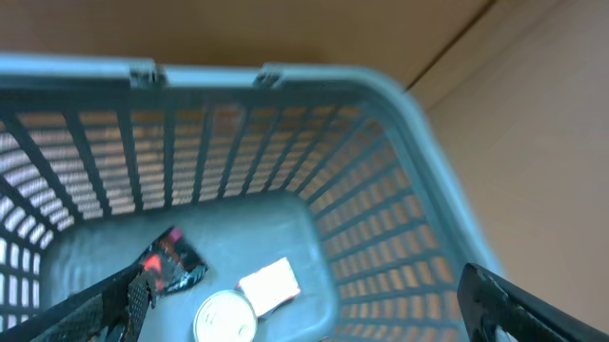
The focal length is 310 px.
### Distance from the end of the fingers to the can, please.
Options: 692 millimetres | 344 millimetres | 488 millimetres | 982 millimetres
344 millimetres

